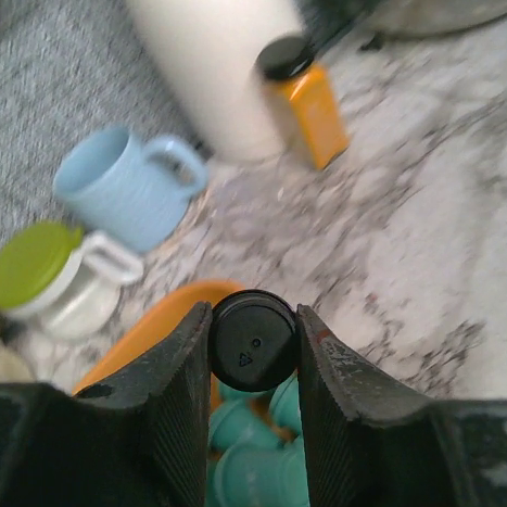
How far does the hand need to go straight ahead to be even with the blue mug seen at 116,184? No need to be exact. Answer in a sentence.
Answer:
Depth-wise, along the approach, the blue mug seen at 116,184 lies in front of the fingers by 8 in.
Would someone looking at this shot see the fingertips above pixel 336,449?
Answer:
Yes.
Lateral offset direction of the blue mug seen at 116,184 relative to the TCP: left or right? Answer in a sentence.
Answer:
From the hand's current position, the blue mug seen at 116,184 is to the left.
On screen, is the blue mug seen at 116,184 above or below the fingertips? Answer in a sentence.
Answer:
The blue mug seen at 116,184 appears above the fingertips in the image.
